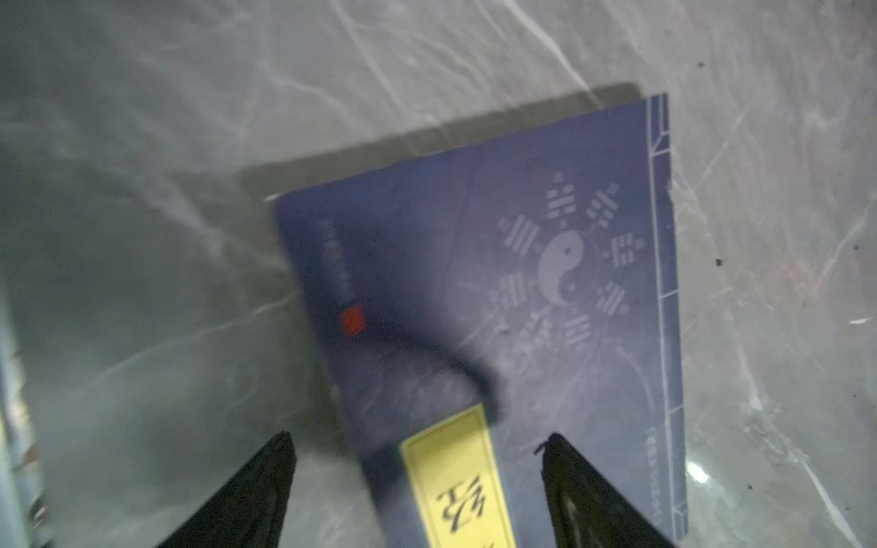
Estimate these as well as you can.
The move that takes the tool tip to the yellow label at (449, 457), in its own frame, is 0.008 m right, 0.008 m down and 0.003 m forward.
